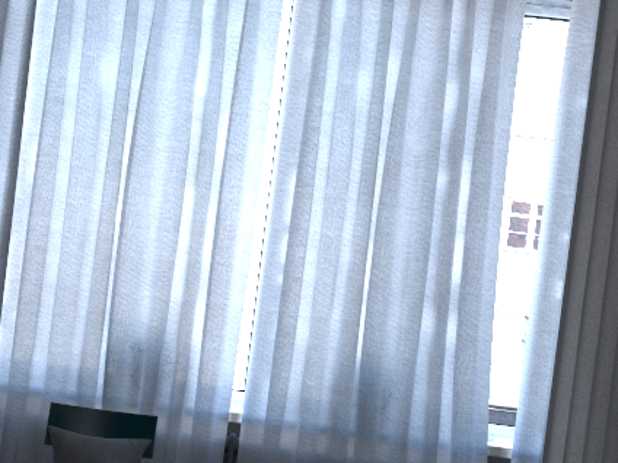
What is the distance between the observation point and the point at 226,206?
15.9 ft

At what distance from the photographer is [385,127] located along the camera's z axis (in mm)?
4911

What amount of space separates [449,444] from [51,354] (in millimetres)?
1523

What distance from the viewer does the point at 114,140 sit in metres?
4.84

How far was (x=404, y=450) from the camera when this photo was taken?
4.78 meters

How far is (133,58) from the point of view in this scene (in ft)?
16.0

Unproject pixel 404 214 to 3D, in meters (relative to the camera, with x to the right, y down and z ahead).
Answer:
(0.35, -0.06, 4.89)

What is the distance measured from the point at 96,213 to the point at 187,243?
366mm

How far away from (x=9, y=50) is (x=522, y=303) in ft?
7.45

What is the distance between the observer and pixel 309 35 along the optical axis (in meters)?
4.92

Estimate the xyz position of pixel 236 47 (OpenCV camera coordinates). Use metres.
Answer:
(-0.28, -0.70, 4.93)

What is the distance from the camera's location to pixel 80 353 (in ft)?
15.9

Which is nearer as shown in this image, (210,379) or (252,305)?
(210,379)

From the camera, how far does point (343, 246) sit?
4.88 m

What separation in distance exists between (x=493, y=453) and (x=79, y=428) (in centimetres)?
155

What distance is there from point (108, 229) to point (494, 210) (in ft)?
4.72

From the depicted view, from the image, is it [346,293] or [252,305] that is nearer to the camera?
[346,293]

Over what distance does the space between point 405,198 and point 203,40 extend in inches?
38.1

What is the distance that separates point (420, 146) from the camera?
489 cm

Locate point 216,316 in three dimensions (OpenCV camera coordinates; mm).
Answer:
(-346, 319, 4813)
